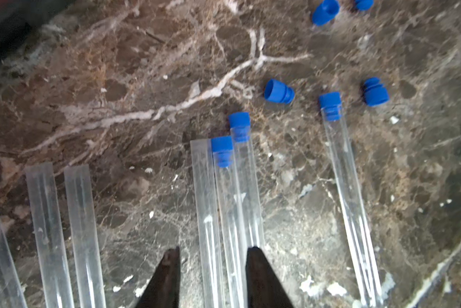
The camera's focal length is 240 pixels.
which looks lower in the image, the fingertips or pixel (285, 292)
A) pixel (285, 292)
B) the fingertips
A)
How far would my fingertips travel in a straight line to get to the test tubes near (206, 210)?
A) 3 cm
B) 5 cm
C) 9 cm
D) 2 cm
C)
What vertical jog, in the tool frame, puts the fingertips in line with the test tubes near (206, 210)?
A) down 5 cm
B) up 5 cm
A)
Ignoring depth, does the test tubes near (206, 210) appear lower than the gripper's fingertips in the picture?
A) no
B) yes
A)
